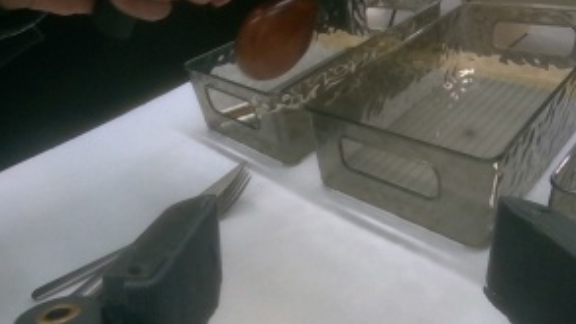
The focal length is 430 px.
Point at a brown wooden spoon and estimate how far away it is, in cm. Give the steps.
Position in the image: (274, 36)
Endpoints: (242, 24), (308, 46)
Apparent span = sqrt((308 - 242)**2 + (46 - 24)**2) = 70 px
Real span ~ 4.2 cm
Depth = focal length * real span / apparent span = 430 * 4.2 / 70 = 25.8 cm
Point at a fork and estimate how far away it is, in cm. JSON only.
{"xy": [229, 187], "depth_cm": 38.3}
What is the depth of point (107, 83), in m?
0.659
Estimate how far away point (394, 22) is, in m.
0.544
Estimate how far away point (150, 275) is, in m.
0.065
